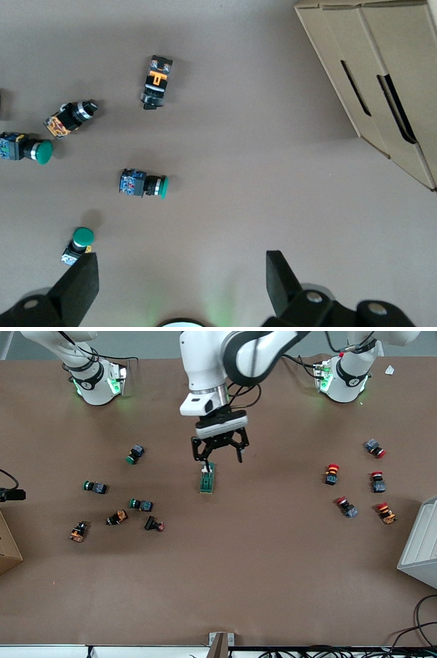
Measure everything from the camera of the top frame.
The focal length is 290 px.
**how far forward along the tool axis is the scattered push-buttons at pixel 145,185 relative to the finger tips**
The scattered push-buttons at pixel 145,185: 31.9 cm.

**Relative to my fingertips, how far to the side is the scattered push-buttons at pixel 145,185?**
Just about 8.1 cm left.

